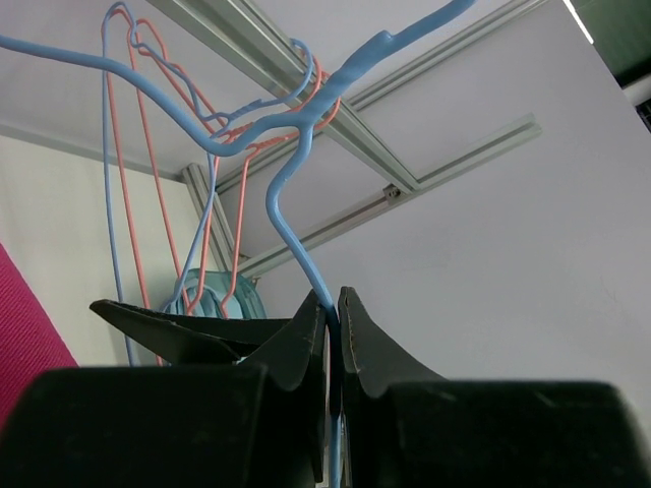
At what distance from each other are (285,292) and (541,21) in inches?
33.54

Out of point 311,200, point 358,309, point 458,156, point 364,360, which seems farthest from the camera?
point 311,200

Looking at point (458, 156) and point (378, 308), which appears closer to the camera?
point (458, 156)

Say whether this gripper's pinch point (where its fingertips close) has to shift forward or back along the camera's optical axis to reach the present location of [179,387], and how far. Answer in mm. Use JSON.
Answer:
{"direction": "back", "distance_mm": 116}

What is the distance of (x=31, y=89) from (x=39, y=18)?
132 millimetres

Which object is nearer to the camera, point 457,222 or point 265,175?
point 457,222

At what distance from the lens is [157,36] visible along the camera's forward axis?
23.17 inches

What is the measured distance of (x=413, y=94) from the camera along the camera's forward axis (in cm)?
93.4

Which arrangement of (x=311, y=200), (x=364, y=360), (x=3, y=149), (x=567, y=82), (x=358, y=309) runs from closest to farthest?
1. (x=364, y=360)
2. (x=358, y=309)
3. (x=3, y=149)
4. (x=567, y=82)
5. (x=311, y=200)

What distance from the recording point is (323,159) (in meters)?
1.014

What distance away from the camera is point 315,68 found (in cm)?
30.6

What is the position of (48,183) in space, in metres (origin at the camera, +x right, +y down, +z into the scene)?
(-0.459, -0.099, 0.638)

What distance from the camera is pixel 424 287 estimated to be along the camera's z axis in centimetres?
89.8

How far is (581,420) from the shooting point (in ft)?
0.101

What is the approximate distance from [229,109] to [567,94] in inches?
27.65

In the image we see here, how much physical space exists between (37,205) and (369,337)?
27.26 inches

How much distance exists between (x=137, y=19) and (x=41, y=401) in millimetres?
669

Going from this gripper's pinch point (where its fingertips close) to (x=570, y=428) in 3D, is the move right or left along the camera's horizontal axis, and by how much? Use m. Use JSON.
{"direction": "right", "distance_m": 0.018}

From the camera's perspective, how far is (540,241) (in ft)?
2.670

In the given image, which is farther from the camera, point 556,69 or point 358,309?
point 556,69

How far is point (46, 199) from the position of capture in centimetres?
62.3

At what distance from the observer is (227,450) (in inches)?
1.18

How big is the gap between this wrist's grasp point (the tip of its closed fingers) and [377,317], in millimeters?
808

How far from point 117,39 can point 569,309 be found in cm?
92.3

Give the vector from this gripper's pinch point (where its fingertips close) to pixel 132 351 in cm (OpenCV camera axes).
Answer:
(-31.8, 15.2, 48.2)

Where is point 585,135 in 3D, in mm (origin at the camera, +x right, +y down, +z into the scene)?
(515, -220, 795)

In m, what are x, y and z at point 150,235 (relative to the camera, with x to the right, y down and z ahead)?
(-0.361, -0.018, 0.791)
